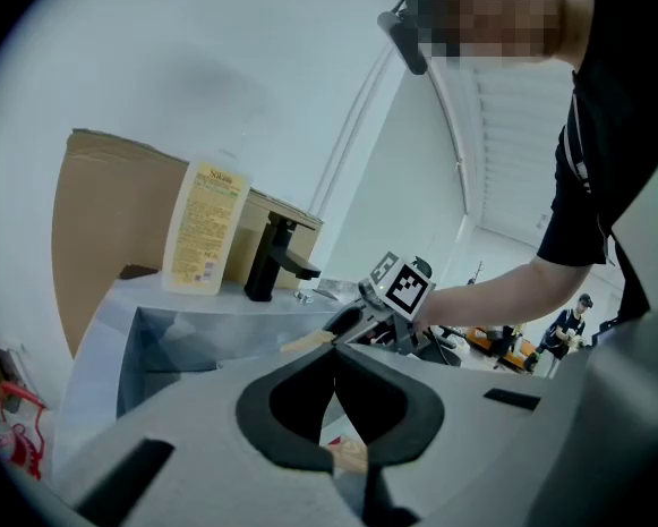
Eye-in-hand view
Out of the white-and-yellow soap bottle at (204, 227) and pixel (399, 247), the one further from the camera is pixel (399, 247).
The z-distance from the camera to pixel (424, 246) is 1.7 m.
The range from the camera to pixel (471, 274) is 3.2 m.
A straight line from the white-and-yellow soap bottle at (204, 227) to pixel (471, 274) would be 4.6 m long.
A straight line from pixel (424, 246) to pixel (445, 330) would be 0.9 m long.
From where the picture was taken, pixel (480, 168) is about 1.8 m away.
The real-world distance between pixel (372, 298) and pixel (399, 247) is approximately 1.2 m.
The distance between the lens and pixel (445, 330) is 1.2 m.
